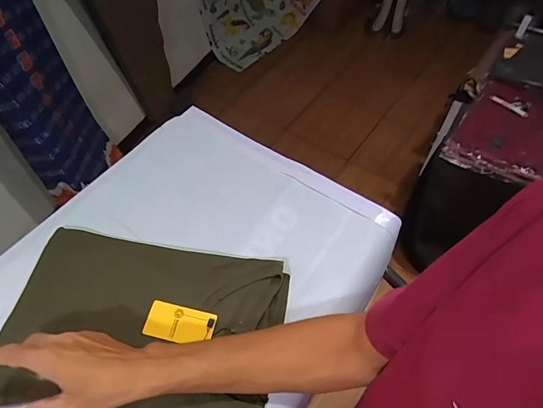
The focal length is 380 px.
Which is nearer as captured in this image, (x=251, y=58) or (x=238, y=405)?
(x=238, y=405)

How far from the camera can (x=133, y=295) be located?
1.670 feet

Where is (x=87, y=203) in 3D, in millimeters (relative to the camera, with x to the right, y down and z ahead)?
(-295, -1, 581)

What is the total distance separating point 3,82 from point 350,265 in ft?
4.06

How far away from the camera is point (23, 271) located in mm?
518

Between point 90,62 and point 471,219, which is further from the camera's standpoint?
point 90,62

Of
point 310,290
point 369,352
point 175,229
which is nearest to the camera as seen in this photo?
point 369,352

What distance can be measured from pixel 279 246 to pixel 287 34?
238.5cm

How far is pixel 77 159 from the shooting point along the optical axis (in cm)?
148.6

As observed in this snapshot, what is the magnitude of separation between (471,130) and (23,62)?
1504 millimetres

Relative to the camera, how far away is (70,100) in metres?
1.50

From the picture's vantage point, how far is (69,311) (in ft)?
1.62

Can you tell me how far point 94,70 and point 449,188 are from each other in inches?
63.77

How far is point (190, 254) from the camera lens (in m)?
0.53

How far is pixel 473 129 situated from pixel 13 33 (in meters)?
1.54

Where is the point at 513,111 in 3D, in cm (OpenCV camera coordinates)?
(77.3, -29.6, 128.3)

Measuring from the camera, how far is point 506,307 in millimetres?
237

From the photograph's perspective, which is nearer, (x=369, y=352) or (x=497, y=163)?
(x=369, y=352)

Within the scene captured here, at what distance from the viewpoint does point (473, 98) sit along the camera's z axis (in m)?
1.42

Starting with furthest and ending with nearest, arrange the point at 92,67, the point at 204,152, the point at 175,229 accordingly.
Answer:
1. the point at 92,67
2. the point at 204,152
3. the point at 175,229

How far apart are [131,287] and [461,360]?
410 millimetres

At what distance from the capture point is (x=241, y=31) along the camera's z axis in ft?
8.44

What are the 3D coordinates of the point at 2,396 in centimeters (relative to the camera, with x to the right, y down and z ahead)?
(-32.0, 23.0, 42.4)
